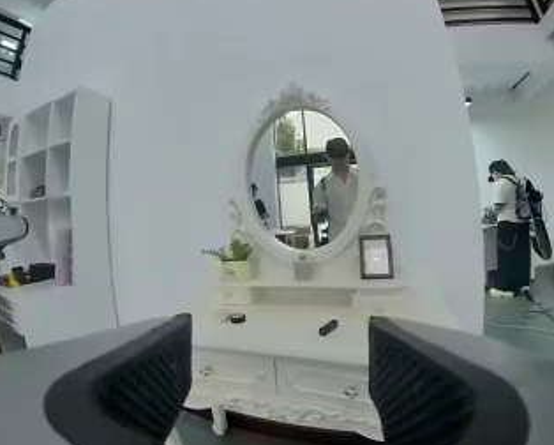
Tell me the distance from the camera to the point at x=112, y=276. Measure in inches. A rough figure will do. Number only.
60
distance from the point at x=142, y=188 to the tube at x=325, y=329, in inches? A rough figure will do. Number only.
47
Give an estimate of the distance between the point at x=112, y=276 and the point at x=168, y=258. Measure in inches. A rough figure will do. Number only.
21
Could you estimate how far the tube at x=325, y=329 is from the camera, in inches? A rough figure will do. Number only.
29
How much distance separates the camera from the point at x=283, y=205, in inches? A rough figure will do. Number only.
44
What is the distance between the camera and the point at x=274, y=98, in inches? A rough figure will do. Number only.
42
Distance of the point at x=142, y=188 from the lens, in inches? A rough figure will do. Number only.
54
